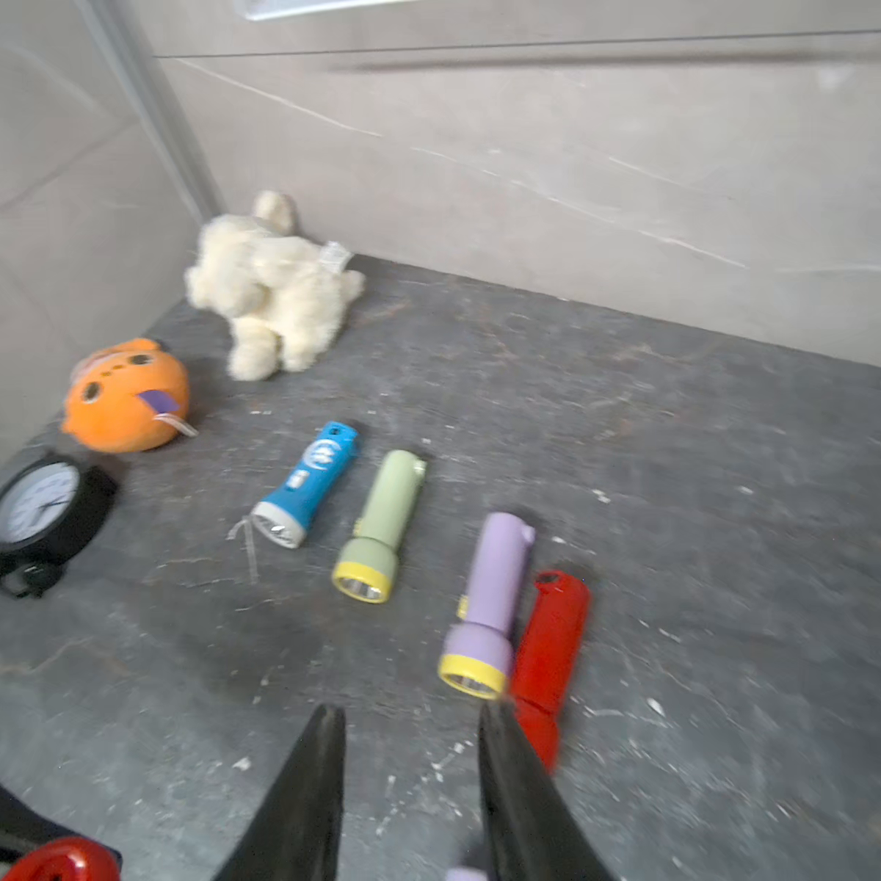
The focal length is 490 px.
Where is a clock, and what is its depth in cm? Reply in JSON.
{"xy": [51, 506], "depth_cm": 50.2}
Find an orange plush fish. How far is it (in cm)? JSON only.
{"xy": [129, 396], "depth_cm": 48.7}
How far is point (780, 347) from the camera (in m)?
0.45
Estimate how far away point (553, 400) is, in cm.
47.7
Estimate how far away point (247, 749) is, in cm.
35.9
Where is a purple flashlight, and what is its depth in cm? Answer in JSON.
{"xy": [476, 662], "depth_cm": 31.8}
